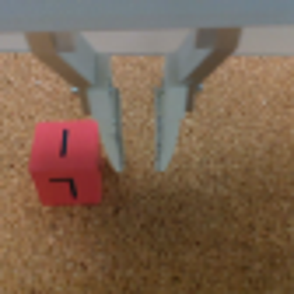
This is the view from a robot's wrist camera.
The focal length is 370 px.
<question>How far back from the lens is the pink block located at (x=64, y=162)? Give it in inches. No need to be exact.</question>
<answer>Estimated at 8 inches.</answer>
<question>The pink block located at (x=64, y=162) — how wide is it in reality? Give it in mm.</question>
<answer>I'd say 36 millimeters.</answer>
